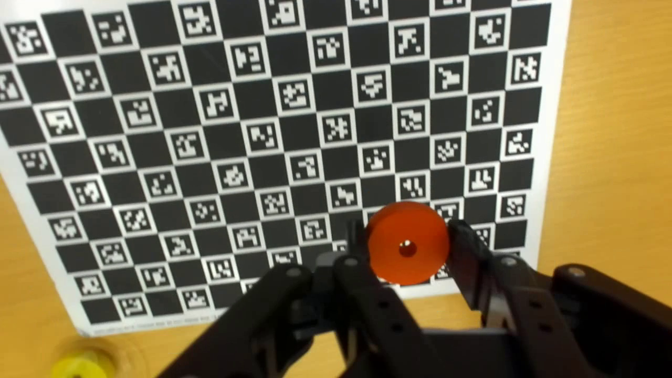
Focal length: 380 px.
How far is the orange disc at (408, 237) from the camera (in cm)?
17.1
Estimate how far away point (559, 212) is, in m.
0.246
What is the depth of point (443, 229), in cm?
16.1
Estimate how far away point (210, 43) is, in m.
0.185
